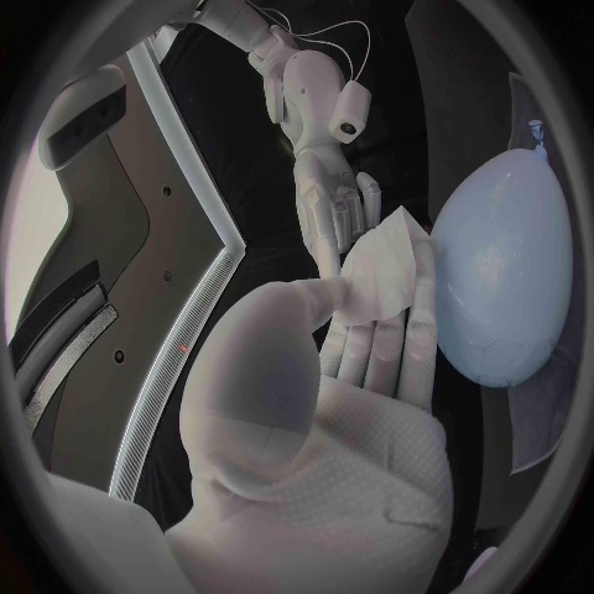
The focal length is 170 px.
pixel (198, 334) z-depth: 1.28 metres
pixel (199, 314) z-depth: 1.29 metres
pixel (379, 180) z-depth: 0.93 metres
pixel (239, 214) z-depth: 1.46 metres
